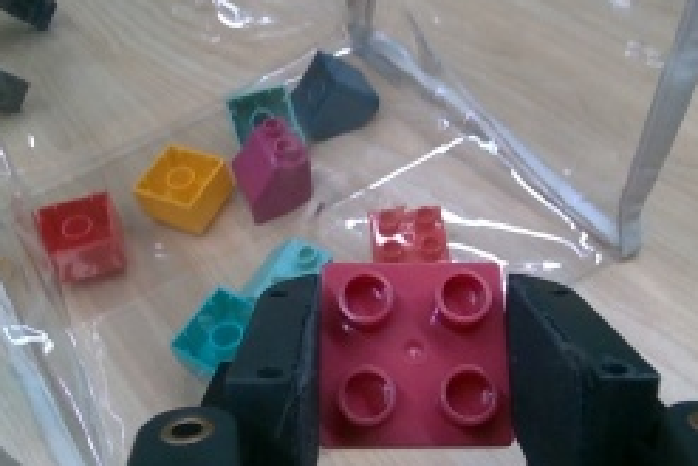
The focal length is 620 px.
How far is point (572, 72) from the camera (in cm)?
34.3
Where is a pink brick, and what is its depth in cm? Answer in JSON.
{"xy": [413, 343], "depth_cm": 10.2}
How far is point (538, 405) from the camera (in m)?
0.085
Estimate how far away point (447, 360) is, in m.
0.100
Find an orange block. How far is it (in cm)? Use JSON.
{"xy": [185, 187], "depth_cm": 28.0}
